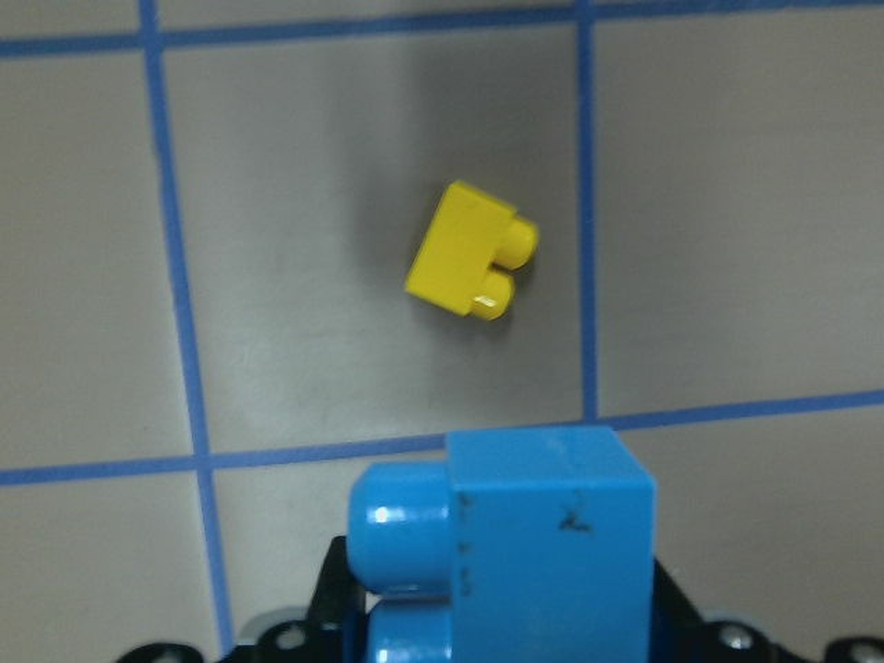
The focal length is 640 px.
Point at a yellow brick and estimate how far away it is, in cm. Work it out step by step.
Pixel: (470, 252)
Edge pixels: (449, 310), (499, 200)
Apparent size = √((499 − 449)² + (310 − 200)²) = 121 px
True size ≈ 6.5 cm
Depth = focal length × true size ÷ apparent size = 640 × 6.5 ÷ 121 = 34.4 cm
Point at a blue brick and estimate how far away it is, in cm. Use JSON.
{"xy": [537, 539], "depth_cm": 11.5}
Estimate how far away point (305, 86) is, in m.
0.35
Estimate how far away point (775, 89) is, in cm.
37.2
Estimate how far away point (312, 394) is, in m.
0.39
